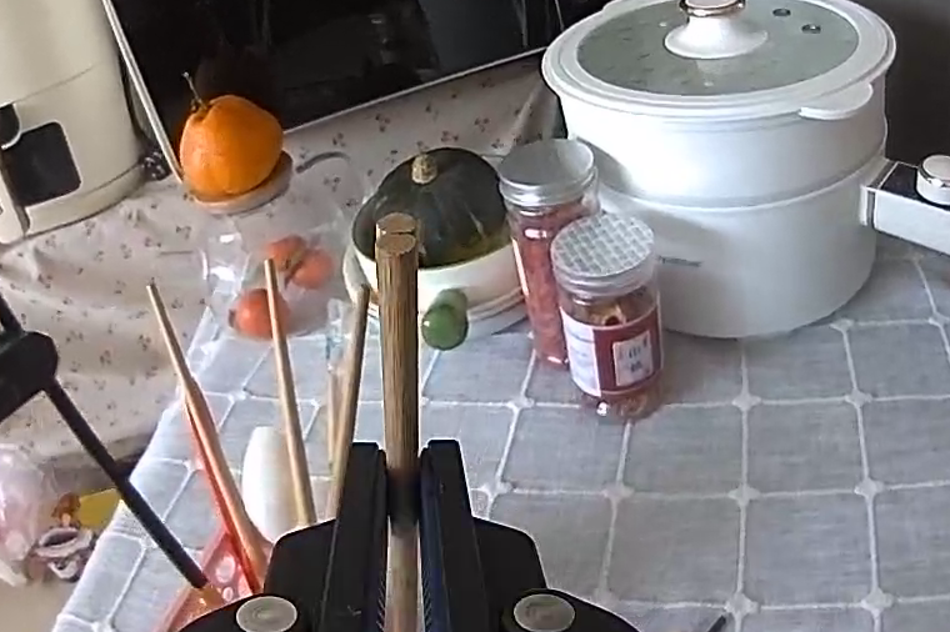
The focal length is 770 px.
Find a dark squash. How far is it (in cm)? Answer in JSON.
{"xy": [453, 204], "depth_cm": 53.5}
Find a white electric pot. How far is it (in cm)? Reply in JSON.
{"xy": [730, 114], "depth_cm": 36.9}
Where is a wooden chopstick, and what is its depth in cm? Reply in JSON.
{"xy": [238, 520], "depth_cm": 33.0}
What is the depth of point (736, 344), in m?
0.472
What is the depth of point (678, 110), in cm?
38.5
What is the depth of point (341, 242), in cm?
62.6
